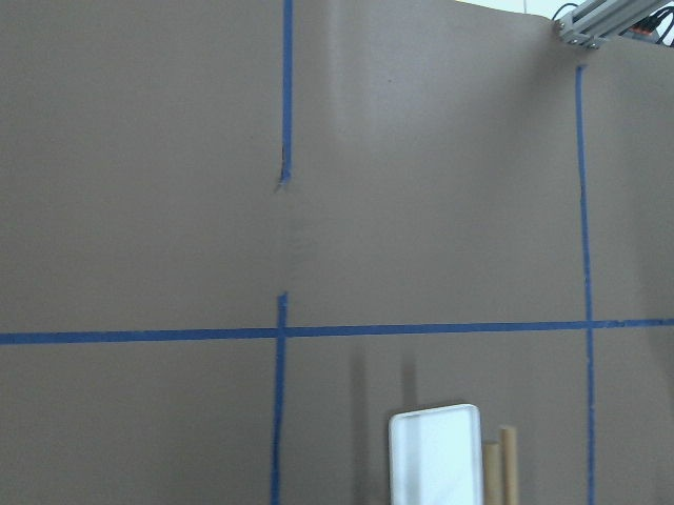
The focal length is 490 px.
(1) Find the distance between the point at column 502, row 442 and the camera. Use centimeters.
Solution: 46.0 cm
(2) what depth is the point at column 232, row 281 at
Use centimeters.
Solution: 48.8 cm
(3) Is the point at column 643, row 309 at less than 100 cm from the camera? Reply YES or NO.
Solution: YES
